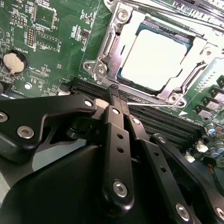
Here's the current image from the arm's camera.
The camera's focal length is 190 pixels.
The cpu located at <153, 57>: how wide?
I'd estimate 4.3 centimetres.
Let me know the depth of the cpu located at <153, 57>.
About 14.4 centimetres from the camera.
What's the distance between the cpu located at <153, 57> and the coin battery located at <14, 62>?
~12.3 centimetres
